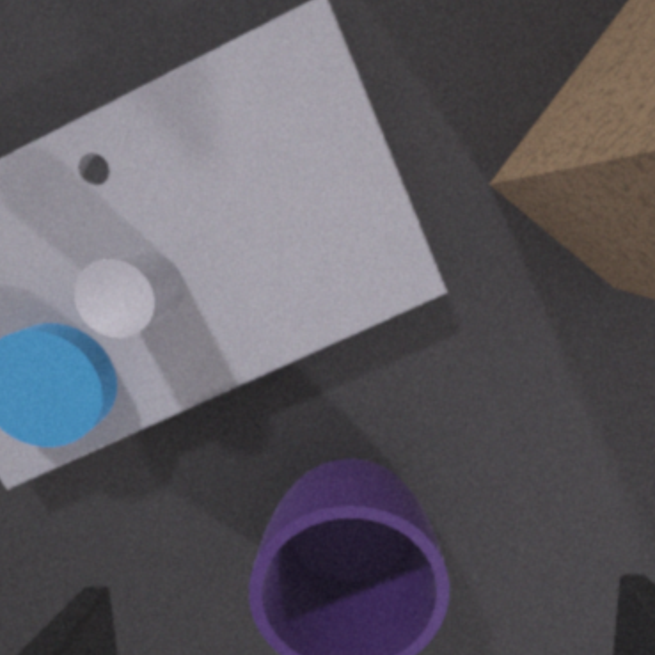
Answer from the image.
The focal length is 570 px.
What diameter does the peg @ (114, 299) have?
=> 2 centimetres.
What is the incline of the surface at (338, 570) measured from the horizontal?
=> 2°.
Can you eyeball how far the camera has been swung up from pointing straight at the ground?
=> 11°.
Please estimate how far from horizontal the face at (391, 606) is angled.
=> 85°.
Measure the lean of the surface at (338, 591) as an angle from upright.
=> 11°.
